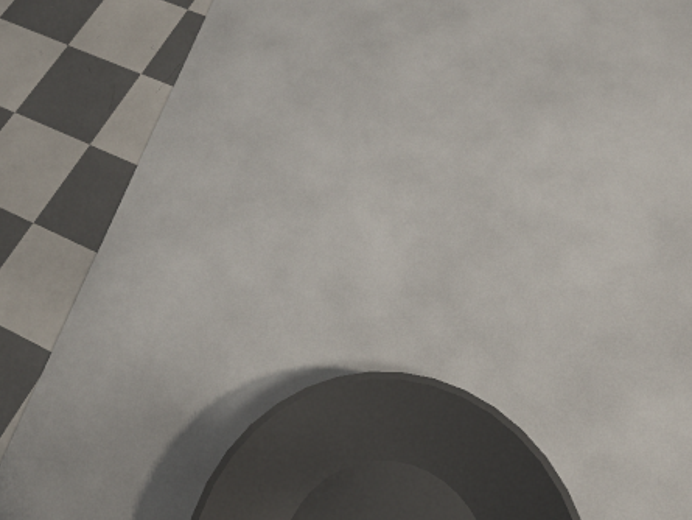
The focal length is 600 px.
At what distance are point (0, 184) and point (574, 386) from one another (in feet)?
0.979

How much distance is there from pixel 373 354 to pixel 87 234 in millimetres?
154

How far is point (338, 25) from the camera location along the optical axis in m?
0.340

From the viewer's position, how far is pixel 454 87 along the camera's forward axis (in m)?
0.321

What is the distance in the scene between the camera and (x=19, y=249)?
0.299 meters

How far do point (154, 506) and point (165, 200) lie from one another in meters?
0.143

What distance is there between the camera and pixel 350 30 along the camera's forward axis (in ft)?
1.111

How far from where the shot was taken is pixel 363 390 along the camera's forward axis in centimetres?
24.3

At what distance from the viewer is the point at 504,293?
278 mm

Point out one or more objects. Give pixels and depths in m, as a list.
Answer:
- plate (398, 492): 0.245 m

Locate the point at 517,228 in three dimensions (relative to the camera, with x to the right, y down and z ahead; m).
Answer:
(0.082, -0.015, 0.290)

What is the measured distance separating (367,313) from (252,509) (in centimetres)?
9.6

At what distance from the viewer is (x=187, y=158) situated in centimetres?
31.3

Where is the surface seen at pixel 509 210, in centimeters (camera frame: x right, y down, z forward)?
(8.0, -2.4, 29.3)

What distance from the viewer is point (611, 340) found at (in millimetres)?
268
